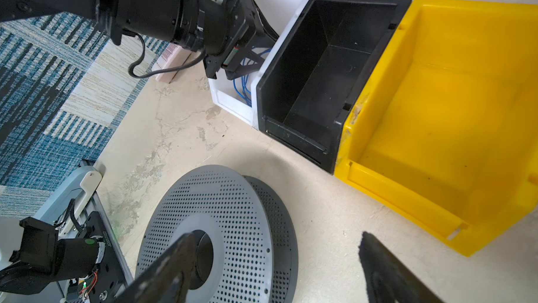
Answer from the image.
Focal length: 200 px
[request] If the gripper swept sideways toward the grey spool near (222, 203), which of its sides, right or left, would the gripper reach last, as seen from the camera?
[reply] left
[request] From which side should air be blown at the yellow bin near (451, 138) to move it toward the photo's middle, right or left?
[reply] right
